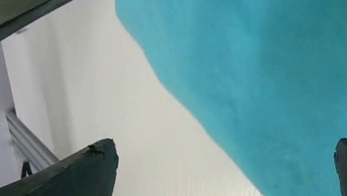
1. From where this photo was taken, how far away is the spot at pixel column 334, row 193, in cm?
~22.3 cm
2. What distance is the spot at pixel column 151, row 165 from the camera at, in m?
~0.398 m
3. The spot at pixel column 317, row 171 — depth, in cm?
~22.8 cm
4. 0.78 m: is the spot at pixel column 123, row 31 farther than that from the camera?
nope
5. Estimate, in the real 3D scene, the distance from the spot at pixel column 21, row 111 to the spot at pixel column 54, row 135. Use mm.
~146 mm
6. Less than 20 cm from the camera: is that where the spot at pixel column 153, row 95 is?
nope
